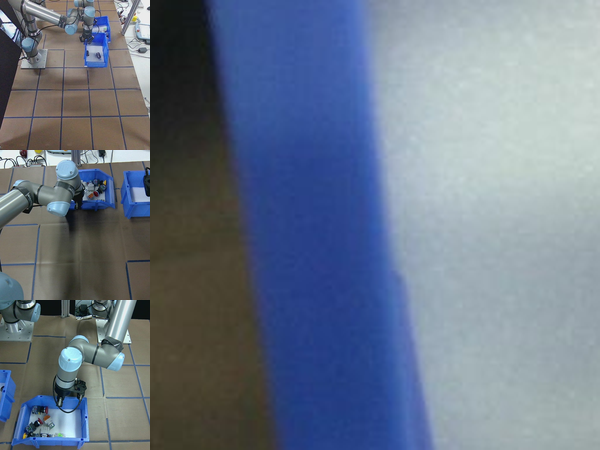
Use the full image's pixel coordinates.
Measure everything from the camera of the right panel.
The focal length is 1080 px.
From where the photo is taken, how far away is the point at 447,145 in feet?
0.562

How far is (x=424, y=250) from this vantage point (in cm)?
17.6

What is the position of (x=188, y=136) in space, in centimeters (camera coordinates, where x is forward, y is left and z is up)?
(18.9, 3.3, 1.6)

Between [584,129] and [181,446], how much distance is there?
9.6 cm

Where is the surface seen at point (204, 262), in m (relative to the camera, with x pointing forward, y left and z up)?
(0.195, 0.031, -0.007)

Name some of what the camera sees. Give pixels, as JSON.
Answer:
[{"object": "wall", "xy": [309, 372]}]

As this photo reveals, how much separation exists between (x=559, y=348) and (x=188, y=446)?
0.073 m

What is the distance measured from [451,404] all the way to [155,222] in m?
0.061

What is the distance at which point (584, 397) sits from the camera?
18.6 cm

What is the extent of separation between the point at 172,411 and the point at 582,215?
8.5cm

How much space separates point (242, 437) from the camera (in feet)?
0.678

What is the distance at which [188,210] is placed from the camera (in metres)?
0.192

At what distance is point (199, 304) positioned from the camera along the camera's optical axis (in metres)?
0.197

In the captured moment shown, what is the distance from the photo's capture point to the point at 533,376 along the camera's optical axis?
184mm

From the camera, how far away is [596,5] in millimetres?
174
